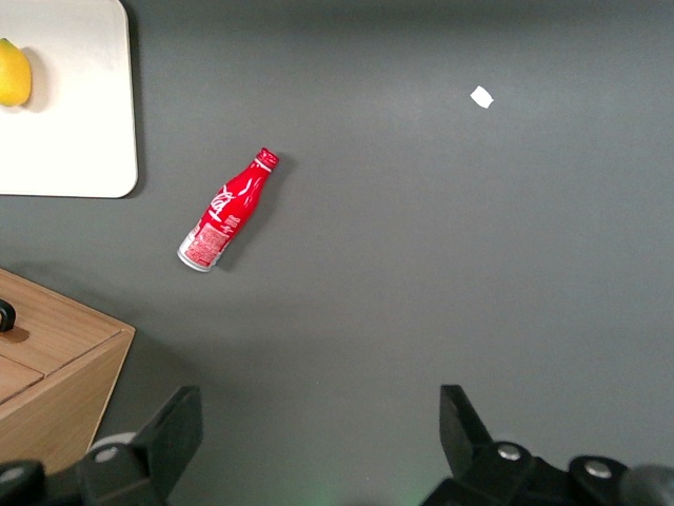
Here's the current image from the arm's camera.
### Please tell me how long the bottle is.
18.8 cm.

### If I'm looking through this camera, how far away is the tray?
56.0 cm.

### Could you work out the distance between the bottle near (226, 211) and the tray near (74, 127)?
25.7 cm.

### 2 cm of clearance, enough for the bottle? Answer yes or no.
No.

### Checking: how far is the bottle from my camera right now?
52.8 cm.

